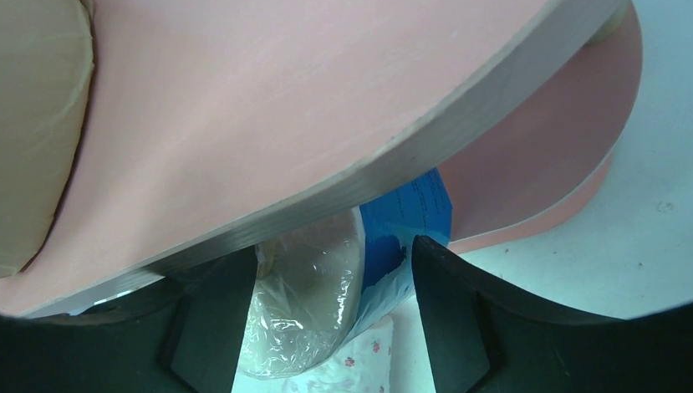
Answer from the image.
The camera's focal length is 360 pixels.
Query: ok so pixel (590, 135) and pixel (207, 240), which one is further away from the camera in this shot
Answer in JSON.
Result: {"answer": "pixel (590, 135)"}
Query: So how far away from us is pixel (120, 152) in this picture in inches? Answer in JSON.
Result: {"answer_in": 3.4}
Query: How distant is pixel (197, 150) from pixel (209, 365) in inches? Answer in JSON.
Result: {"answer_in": 2.3}
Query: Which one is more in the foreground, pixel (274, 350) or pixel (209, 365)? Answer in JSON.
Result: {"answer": "pixel (209, 365)"}
